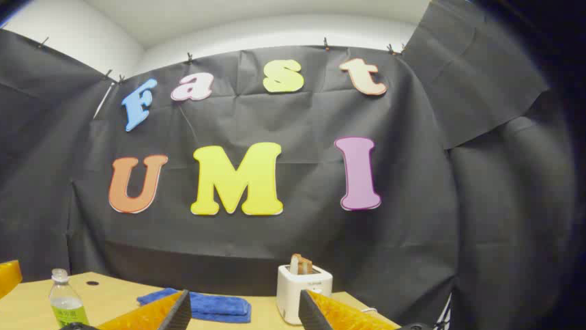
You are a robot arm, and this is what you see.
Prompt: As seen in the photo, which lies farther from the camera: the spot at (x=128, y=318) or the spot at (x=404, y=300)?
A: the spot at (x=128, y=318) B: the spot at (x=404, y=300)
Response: B

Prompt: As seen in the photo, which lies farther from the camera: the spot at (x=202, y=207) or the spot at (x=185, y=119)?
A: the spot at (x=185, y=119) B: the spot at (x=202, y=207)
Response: A

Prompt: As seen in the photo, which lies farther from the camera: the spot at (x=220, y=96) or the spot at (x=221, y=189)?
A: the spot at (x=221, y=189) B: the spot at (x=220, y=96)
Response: B

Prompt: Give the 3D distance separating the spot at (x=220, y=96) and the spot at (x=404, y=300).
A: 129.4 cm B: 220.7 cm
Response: A

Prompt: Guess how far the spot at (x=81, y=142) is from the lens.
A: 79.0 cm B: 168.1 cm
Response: A

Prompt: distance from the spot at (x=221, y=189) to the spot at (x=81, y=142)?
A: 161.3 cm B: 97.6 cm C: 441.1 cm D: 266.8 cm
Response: B

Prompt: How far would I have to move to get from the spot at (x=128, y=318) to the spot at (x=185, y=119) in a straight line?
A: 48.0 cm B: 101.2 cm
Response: B

